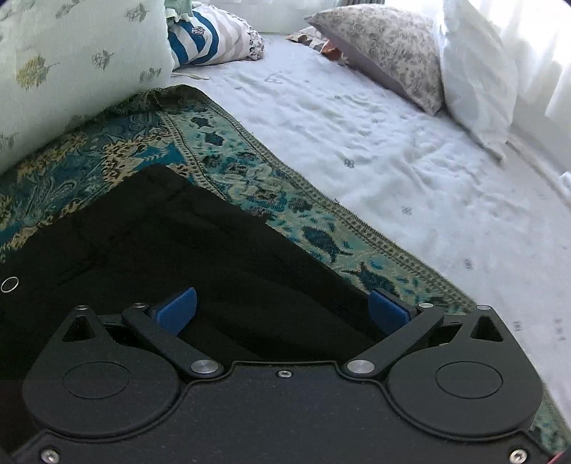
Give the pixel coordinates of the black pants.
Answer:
[186,257]

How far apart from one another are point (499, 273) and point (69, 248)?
0.382 m

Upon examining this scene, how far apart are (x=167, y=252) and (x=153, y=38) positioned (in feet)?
1.065

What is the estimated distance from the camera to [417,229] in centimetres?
22.1

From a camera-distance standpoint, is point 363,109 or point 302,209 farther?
point 363,109

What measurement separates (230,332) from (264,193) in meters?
0.125

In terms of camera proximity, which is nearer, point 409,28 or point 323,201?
point 323,201

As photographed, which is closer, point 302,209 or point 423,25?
point 302,209

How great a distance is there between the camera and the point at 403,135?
0.359 meters

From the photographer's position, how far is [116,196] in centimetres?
17.6

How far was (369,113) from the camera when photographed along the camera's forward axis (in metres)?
0.394

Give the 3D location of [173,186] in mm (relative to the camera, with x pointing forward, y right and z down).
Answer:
(190, -86, -28)

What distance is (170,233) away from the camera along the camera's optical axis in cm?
16.6

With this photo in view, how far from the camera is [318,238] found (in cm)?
19.6

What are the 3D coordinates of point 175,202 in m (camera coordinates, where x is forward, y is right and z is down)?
(0.181, -0.079, -0.015)

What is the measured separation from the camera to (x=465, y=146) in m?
0.401

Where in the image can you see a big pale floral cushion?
(71,64)

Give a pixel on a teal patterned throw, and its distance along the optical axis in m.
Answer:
[250,178], 0.231 m

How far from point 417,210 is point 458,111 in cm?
40.5

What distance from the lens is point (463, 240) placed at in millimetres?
225

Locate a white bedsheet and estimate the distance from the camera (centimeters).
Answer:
(410, 150), 32.8 centimeters
